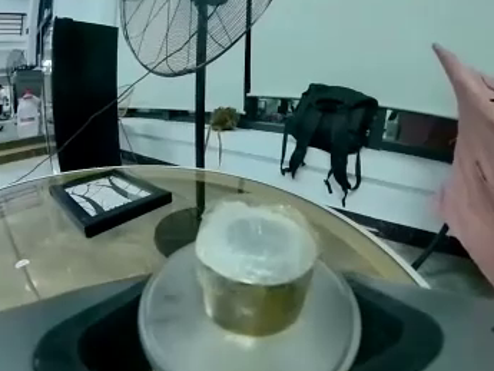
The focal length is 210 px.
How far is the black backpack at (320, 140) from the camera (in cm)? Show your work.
True span ≈ 39.6 cm
Opposite edges: (284, 132), (359, 150)
Span in the image = √((359 − 284)² + (150 − 132)²) = 77 px
Depth = focal length × true span ÷ span in the image = 210 × 39.6 ÷ 77 = 108.0 cm
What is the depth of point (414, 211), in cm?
88.4
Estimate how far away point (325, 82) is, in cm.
116.8
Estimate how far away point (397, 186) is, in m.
0.905
